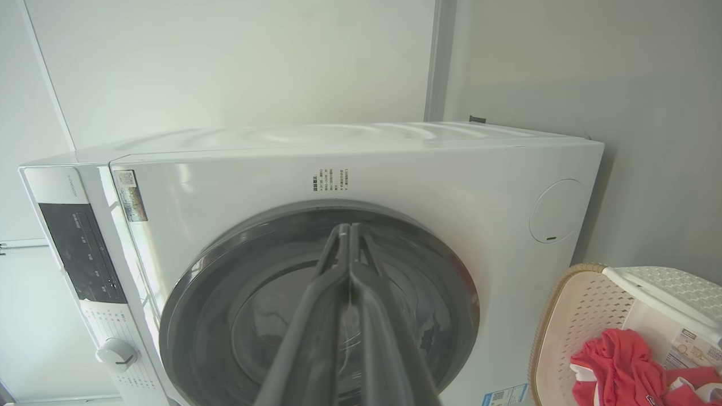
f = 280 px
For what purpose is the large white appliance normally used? Washing laundry.
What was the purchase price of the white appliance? The photo cannot show this.
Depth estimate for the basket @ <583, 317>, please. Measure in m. roughly 0.403 metres
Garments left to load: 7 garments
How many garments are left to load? 7 garments.
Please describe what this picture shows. A gripper is positioned in front of the round door of a white front-loading washing machine, with a light-coloured basket holding red and white fabric beside it, and the view is turned on its side.
